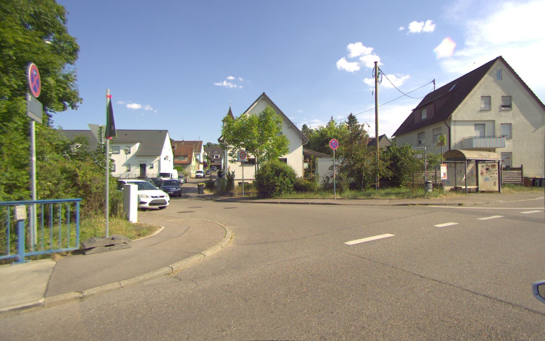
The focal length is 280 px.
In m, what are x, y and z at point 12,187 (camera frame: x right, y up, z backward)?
(-6.37, -0.36, -6.81)

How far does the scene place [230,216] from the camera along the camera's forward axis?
10.2 m

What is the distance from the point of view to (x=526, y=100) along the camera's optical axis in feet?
89.4

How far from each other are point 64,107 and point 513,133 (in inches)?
1432

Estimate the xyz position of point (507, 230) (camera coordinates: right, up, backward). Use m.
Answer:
(6.16, -1.48, -7.41)

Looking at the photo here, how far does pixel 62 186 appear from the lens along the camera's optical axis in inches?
299

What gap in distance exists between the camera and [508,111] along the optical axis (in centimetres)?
2724

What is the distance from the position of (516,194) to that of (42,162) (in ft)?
74.7

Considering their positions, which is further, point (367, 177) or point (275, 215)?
point (367, 177)

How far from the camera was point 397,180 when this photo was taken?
71.6 ft

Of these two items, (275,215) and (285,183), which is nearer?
(275,215)

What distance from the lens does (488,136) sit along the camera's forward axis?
85.5 ft

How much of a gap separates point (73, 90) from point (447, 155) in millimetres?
22199

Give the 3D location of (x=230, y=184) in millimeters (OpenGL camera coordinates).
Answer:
(-3882, -1035, -24333)

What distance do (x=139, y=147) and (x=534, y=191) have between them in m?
52.0

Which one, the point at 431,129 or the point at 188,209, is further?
the point at 431,129

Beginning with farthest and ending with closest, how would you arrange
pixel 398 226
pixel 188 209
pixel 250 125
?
pixel 250 125, pixel 188 209, pixel 398 226

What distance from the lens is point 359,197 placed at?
16.1 metres

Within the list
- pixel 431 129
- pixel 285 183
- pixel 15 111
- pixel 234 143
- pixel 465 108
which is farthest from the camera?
pixel 431 129

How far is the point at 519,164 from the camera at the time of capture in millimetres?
23315

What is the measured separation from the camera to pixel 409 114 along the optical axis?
37.8 m

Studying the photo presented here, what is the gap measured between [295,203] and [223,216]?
5.67m

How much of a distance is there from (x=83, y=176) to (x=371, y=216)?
885 cm
